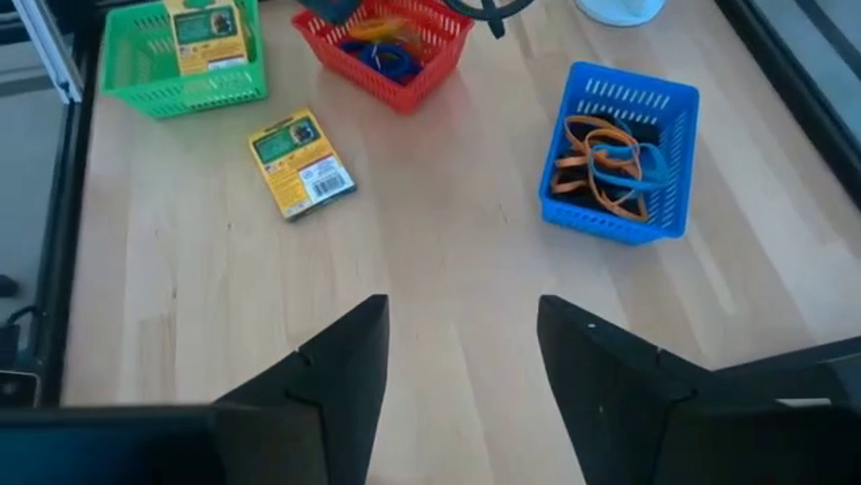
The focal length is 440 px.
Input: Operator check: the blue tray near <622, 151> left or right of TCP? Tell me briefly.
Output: From what I can see, right.
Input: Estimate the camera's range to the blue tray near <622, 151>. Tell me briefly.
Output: About 37.5 centimetres from the camera.
